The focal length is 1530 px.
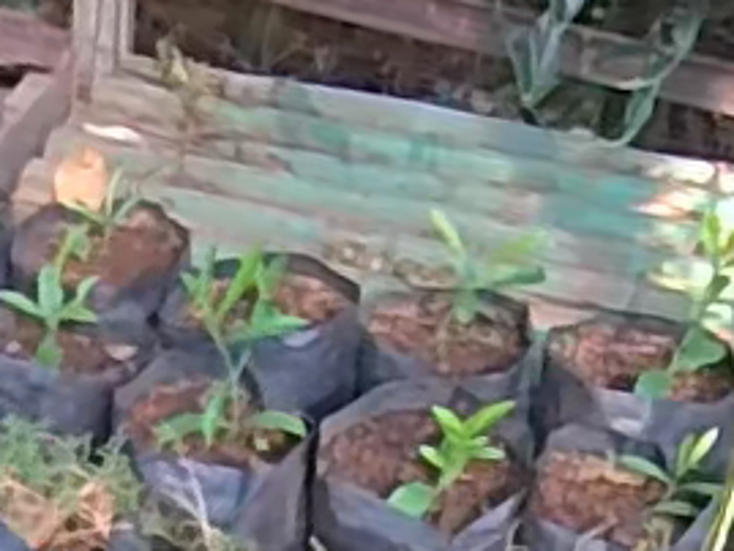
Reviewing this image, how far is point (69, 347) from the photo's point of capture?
113.8 cm

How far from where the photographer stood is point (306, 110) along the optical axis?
71.67 inches

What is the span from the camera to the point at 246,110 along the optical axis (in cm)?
180.7

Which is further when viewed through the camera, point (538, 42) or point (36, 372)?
point (538, 42)

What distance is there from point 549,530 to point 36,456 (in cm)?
35.9

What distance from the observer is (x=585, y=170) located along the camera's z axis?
1835 mm

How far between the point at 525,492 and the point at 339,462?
13.4 cm

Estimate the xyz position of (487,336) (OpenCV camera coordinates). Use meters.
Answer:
(0.094, 0.049, 1.208)

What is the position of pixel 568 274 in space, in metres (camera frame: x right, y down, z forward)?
(0.209, 0.000, 1.604)

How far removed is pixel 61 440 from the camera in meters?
1.054

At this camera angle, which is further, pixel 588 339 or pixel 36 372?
pixel 588 339

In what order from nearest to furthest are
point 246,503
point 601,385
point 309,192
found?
point 246,503
point 601,385
point 309,192

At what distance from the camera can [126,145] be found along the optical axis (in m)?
1.691

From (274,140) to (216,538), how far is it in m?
0.847

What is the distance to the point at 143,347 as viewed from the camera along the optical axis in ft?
3.845

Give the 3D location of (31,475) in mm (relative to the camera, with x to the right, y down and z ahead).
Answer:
(-227, 136, 1023)

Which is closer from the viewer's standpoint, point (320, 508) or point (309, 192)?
point (320, 508)

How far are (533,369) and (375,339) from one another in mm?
126

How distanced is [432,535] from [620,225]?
2.493 ft

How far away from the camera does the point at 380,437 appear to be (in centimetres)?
110.6

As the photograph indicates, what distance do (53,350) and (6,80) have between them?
2.711ft

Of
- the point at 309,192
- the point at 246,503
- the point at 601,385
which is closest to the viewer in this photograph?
the point at 246,503

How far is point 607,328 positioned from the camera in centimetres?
126.4
